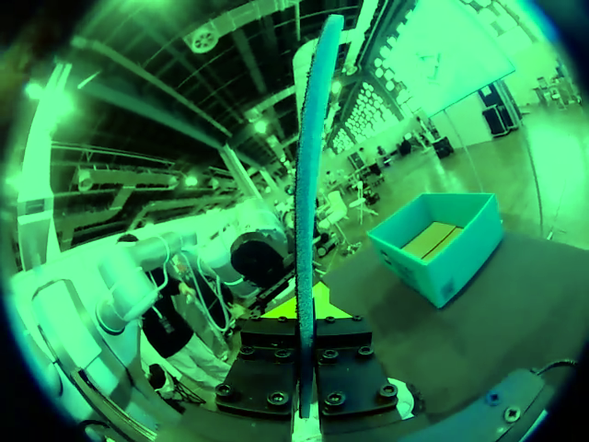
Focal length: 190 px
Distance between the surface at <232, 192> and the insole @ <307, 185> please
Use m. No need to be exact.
approx. 7.8 m

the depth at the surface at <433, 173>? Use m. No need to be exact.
approx. 3.9 m

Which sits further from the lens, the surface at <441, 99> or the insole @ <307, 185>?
the surface at <441, 99>

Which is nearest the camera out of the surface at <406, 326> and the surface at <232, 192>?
the surface at <406, 326>

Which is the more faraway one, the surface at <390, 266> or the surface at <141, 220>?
the surface at <141, 220>

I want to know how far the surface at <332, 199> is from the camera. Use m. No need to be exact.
approx. 3.0 m

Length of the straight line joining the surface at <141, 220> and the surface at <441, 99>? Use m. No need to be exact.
approx. 8.0 m

